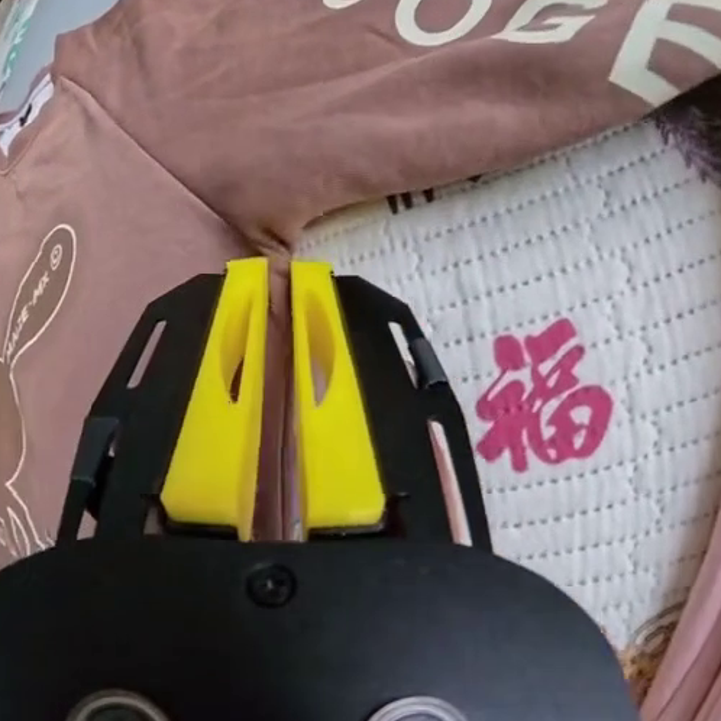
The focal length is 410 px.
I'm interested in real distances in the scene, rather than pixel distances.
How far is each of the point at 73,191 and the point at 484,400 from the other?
408mm

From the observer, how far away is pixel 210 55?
0.787 feet

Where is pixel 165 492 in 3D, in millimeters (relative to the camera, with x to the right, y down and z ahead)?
(-31, 24, 63)

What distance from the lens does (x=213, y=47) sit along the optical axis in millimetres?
239

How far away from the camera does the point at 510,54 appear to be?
0.146 m

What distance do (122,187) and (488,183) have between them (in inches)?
11.27

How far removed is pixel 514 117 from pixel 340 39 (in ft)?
0.418

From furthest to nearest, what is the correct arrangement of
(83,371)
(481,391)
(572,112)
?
(83,371)
(481,391)
(572,112)

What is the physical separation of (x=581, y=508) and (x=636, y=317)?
9.1 cm

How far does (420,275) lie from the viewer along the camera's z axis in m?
0.214

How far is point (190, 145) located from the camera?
248 mm

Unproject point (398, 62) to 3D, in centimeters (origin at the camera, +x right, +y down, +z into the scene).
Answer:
(2.8, -15.7, 18.3)

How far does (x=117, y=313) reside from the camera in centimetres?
27.6

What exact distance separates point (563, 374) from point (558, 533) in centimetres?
7.7

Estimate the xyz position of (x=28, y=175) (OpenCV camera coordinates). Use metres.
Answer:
(-0.429, -0.225, 0.371)

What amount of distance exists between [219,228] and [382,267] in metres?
0.110

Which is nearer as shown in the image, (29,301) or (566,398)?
(566,398)

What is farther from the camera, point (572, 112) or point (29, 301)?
point (29, 301)

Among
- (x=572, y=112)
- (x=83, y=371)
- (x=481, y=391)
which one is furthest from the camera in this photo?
(x=83, y=371)

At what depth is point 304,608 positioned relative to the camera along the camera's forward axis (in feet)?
0.163

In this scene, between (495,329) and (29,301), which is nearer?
(495,329)

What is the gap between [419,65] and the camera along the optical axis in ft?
0.572

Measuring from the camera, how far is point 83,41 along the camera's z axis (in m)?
0.317
